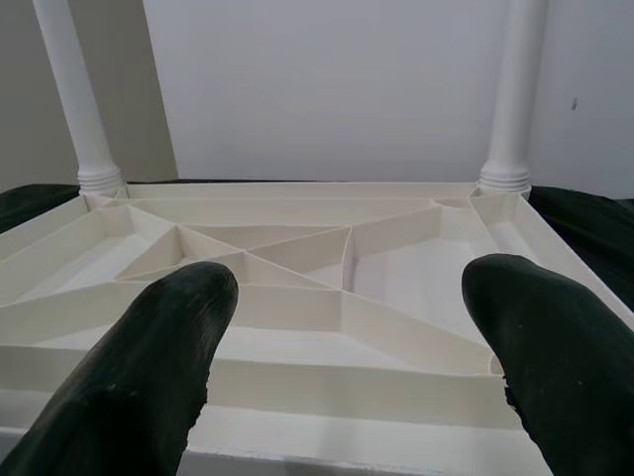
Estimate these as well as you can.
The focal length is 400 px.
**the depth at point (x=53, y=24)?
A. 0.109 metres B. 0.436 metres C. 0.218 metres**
B

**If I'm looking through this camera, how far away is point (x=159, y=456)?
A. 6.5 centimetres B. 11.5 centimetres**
A

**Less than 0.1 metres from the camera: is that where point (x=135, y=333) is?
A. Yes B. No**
A

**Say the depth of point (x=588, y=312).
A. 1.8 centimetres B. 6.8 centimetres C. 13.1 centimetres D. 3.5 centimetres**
B

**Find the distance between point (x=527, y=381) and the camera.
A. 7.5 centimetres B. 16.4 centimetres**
A

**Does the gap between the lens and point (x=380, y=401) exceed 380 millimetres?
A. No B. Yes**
A

